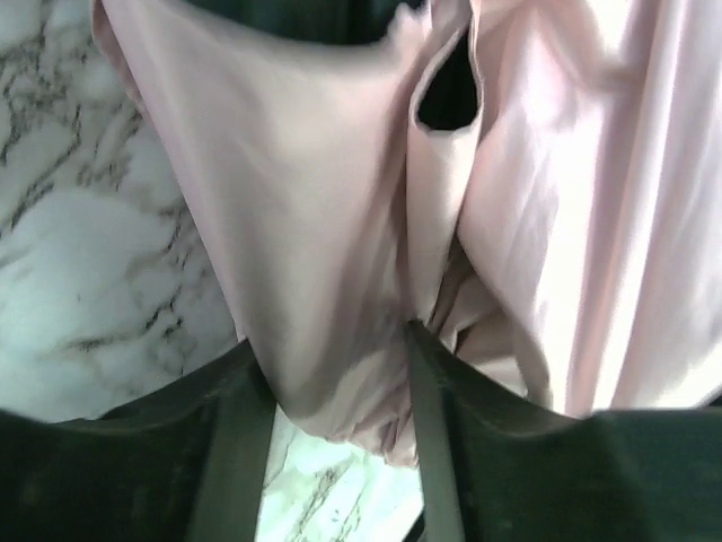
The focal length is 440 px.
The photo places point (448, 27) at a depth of 11.3 cm.
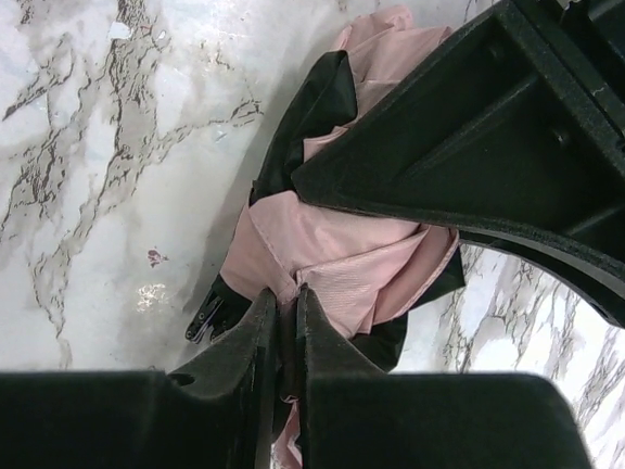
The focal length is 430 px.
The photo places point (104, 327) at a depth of 16.9 cm.
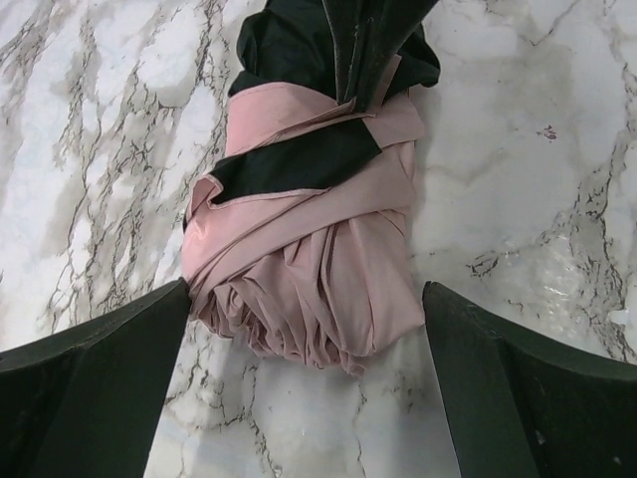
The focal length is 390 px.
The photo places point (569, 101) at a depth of 17.6 cm.
